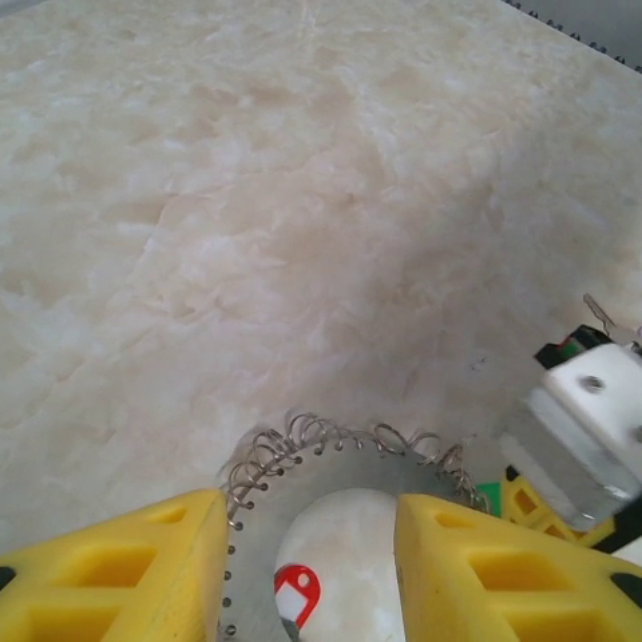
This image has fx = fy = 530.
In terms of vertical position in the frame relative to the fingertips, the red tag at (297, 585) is further down.
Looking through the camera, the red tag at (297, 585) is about 25.4 cm away.
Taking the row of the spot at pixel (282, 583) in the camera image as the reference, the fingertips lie above it.
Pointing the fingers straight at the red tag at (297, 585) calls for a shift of 0.7 cm to the left and 15.3 cm down.
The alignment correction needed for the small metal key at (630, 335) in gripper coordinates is 22.2 cm to the right and 9.4 cm down.
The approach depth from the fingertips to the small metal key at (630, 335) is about 25.6 cm.
